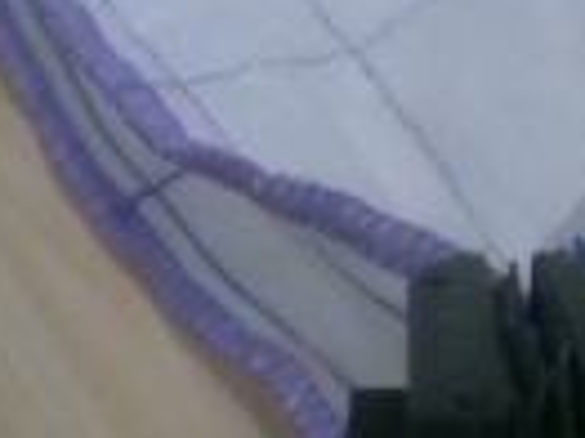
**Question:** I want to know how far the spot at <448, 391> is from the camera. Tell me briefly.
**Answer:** It's roughly 0.08 m from the lens.

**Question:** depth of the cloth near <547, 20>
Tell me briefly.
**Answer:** Estimated at 0.16 m.

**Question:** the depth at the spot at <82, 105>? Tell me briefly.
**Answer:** It's about 0.17 m away.

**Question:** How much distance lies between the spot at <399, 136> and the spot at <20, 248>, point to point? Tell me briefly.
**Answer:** I'd say 0.07 m.

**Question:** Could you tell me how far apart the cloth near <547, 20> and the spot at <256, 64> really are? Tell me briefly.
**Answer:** Around 0.05 m, point to point.

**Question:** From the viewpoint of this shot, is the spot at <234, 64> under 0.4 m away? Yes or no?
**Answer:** yes

